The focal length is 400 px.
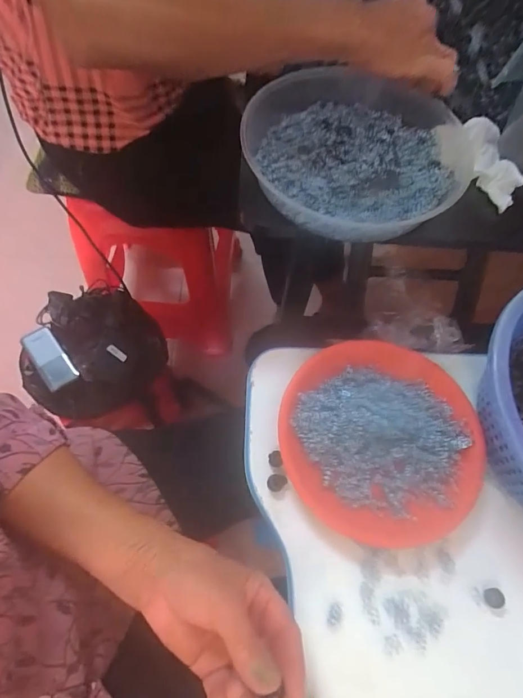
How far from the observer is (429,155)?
1.451 ft

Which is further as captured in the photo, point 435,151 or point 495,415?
point 435,151

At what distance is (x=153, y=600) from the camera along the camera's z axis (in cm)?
29.6

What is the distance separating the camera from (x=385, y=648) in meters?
0.33

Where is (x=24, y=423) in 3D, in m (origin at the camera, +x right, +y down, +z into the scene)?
(-0.201, 0.063, 0.344)

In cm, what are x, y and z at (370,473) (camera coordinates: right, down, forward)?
(10.4, 11.8, 38.5)

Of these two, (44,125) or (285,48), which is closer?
(285,48)

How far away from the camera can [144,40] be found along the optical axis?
1.029 feet

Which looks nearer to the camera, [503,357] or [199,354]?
[503,357]

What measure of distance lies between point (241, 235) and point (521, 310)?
0.98 meters

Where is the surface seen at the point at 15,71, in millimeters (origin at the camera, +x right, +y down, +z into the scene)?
(-321, -362, 528)

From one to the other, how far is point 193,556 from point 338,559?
13.9 cm

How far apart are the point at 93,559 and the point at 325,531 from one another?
0.20m

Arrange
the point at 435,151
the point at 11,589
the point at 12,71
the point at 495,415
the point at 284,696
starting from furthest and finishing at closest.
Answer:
the point at 12,71, the point at 435,151, the point at 495,415, the point at 11,589, the point at 284,696

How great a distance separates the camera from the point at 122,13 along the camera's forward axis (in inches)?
11.62

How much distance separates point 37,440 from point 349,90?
0.48 m

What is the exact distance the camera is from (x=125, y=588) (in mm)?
303

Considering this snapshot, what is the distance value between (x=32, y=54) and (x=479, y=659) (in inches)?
31.58

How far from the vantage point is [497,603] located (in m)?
0.35

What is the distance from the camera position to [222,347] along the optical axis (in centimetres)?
108.9

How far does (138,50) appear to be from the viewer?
32.7 cm

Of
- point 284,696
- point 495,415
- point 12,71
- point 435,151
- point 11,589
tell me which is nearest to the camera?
point 284,696

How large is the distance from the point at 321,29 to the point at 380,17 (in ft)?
0.23
